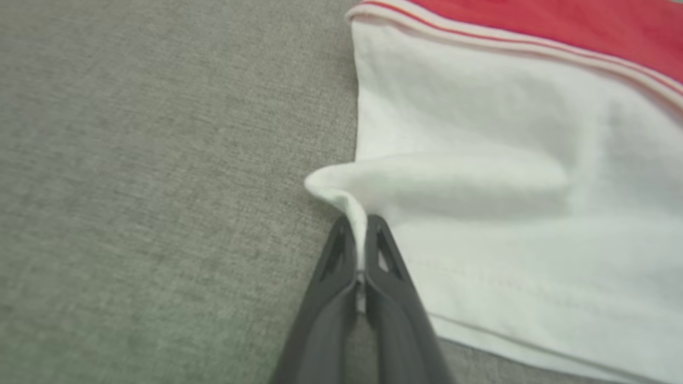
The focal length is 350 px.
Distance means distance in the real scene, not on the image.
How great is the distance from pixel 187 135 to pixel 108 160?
0.076 feet

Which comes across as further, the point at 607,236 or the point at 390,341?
the point at 607,236

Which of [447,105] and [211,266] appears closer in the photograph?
[211,266]

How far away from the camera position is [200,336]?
0.277 feet

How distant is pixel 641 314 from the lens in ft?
0.293

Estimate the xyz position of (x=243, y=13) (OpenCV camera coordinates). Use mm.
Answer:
(-44, -80, 163)

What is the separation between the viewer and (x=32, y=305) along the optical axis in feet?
0.280

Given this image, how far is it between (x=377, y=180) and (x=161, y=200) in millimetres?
62

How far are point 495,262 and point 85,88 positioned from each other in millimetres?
146

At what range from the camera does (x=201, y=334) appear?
0.085 metres

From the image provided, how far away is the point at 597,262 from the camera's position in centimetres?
9.5

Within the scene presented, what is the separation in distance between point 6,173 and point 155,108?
44 millimetres

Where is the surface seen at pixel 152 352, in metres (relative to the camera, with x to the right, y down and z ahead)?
(-0.043, 0.037, 0.082)

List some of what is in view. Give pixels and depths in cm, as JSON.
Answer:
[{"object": "white panel", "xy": [556, 241], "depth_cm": 9.8}]

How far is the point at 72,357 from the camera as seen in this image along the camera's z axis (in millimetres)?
80

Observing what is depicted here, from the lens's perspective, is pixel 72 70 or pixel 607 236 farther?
pixel 72 70

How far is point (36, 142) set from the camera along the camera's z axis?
0.364 ft

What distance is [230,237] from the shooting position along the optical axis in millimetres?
98
